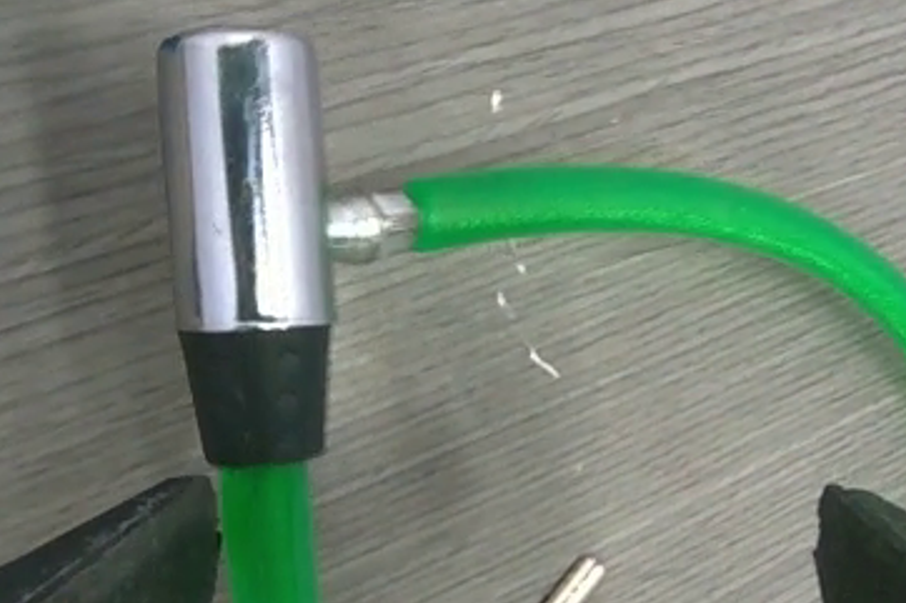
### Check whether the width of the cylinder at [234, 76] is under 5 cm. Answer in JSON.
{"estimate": true}

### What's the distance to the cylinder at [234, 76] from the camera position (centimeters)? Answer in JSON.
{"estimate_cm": 14.1}

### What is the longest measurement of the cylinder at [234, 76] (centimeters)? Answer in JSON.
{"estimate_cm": 3.9}

